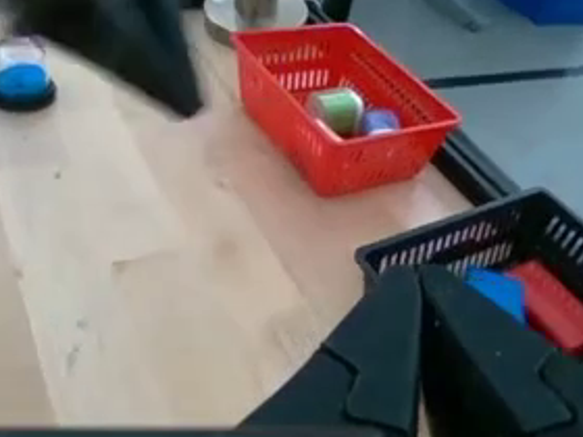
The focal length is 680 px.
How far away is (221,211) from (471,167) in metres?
0.188

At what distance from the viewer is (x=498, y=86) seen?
98.85 inches

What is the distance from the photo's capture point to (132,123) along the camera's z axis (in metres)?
0.492

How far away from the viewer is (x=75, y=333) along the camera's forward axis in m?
0.349

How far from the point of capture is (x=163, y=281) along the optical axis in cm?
38.4

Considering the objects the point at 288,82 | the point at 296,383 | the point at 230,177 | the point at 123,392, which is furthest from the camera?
the point at 288,82

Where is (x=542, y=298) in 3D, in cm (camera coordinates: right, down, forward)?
(15.1, 4.8, 39.8)

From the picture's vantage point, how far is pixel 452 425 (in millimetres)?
82

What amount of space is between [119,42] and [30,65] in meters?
0.227

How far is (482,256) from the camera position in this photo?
0.411m

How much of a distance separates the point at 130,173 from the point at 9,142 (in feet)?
0.267

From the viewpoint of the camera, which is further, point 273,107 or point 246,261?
point 273,107

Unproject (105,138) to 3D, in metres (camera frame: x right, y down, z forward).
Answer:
(-0.127, -0.056, 0.472)

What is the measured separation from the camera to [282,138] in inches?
19.26

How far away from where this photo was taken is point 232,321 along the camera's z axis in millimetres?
370

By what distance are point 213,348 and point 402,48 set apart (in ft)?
7.959

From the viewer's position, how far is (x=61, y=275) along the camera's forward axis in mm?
375

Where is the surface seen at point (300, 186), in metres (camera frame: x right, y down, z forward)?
(0.007, -0.023, 0.470)

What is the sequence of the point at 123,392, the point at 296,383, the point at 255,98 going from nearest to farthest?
the point at 296,383 → the point at 123,392 → the point at 255,98

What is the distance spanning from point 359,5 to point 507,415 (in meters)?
2.967

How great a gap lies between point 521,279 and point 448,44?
8.135ft

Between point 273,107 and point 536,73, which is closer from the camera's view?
point 273,107

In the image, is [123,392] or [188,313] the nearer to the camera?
[123,392]
